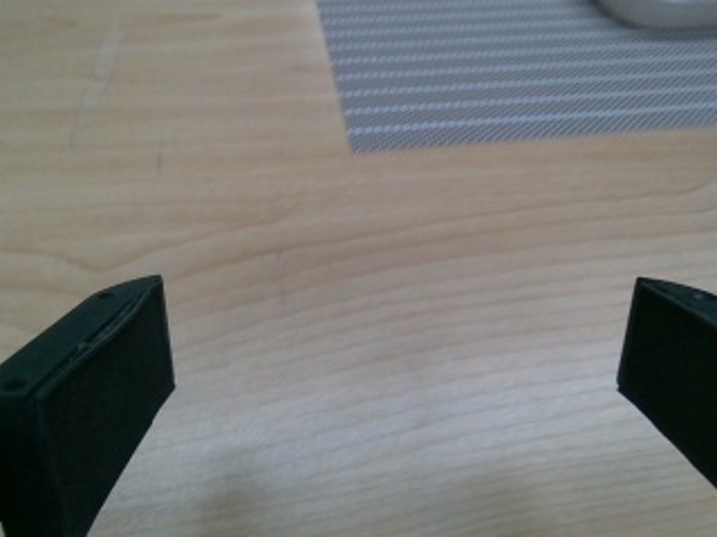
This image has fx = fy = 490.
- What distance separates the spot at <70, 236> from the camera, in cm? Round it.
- 16 cm
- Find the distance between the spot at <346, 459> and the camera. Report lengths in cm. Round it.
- 13 cm
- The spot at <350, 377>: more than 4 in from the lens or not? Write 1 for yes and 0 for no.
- 1
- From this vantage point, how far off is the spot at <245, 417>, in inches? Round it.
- 5 in
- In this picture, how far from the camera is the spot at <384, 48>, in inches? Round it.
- 9 in
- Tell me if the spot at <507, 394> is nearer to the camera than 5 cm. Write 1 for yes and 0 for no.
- 0
